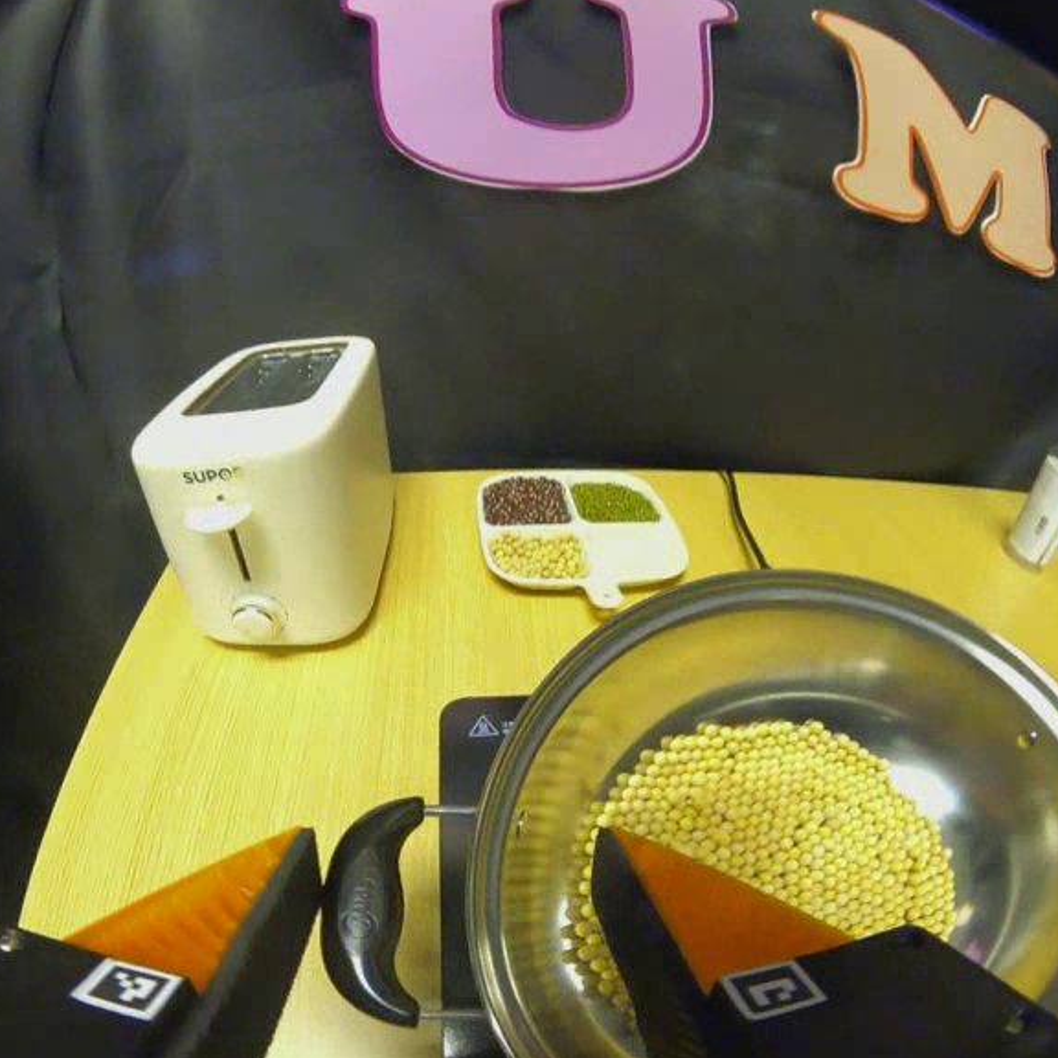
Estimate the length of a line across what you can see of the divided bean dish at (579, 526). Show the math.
Actual span ≈ 15.3 cm
Opposite edges: (482, 540), (684, 540)
Span in the image = 684 − 482 = 202 px
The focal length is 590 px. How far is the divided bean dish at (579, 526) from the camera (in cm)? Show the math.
Distance from the camera = focal length × actual span ÷ span in the image = 590 × 15.3 ÷ 202 = 44.7 cm
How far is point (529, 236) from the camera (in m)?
0.373
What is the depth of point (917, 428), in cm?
47.4
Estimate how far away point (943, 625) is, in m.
0.198
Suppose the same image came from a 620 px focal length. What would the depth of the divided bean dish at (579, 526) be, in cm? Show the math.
Distance from the camera = focal length × actual span ÷ span in the image = 620 × 15.3 ÷ 202 = 47.0 cm
